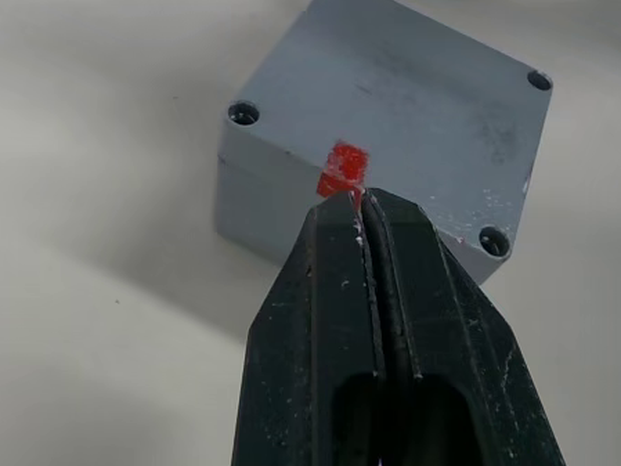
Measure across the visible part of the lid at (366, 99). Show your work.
Physical size ≈ 7.7 cm
Endpoints: (263, 65), (534, 157)
Size in the image = sqrt((534 - 263)^2 + (157 - 65)^2) = 286 px
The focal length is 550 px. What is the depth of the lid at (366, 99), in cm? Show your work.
Depth = focal length * physical size / size in the image = 550 * 7.7 / 286 = 14.8 cm
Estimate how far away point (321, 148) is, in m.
0.132
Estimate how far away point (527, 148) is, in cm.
14.8
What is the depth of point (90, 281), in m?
0.157
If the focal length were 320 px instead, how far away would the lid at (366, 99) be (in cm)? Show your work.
Depth = focal length * physical size / size in the image = 320 * 7.7 / 286 = 8.6 cm
